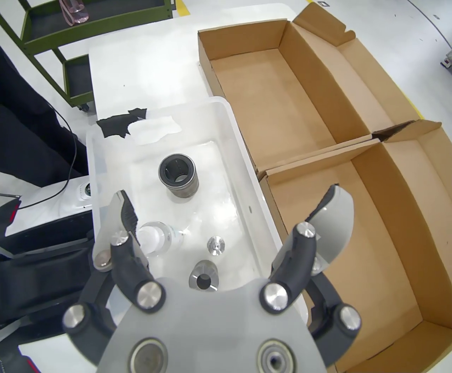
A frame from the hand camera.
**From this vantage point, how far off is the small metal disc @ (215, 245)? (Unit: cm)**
26.9 cm.

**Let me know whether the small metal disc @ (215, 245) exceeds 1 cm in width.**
Yes.

